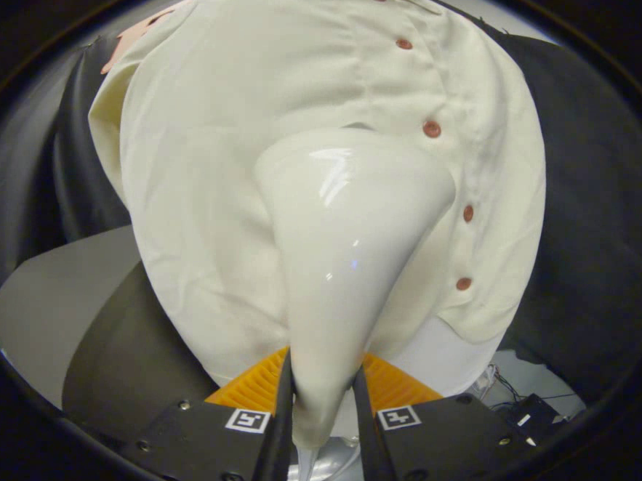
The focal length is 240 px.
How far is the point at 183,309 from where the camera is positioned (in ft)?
0.491

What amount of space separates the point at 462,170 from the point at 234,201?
0.529ft

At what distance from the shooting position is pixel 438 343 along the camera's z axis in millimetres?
203

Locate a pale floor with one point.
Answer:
(51,309)

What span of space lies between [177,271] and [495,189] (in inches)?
10.53

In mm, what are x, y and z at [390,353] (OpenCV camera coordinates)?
(62, 116, 185)

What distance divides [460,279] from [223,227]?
191 millimetres

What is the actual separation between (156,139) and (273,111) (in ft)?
0.261

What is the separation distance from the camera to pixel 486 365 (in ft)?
0.806

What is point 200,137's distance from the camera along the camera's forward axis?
0.120 m

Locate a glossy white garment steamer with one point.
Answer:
(342,229)

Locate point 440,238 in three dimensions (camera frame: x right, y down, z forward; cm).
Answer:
(8.7, -0.2, 15.8)

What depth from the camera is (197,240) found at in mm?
139

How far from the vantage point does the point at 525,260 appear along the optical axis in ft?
0.641

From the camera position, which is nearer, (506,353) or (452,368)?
(452,368)

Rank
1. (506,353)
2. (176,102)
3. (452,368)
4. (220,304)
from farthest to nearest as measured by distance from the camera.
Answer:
(506,353) > (452,368) > (220,304) > (176,102)

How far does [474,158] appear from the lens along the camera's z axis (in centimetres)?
15.0

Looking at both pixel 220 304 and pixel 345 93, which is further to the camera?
pixel 220 304

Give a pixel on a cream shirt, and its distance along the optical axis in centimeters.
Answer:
(233,185), 13.2 centimeters

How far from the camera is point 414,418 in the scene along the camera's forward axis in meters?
0.052
